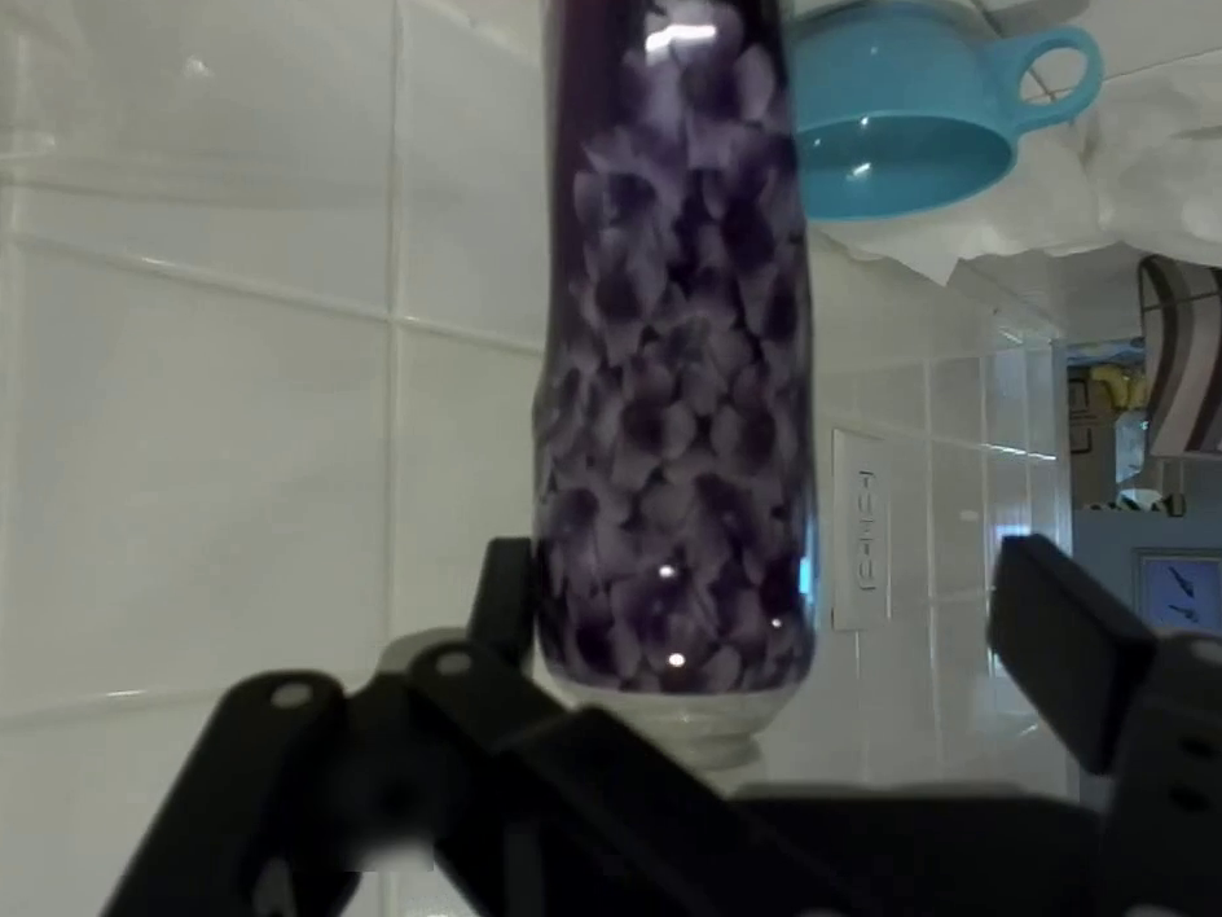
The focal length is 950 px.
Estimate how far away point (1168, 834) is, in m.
0.079
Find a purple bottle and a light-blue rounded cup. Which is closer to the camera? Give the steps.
Purple bottle: at (671, 413), depth: about 13.7 cm
Light-blue rounded cup: at (913, 112), depth: about 29.2 cm
Compare the depths: 13.7 < 29.2
Closer to the camera: purple bottle
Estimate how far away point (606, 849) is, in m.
0.082
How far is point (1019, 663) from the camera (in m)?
0.151
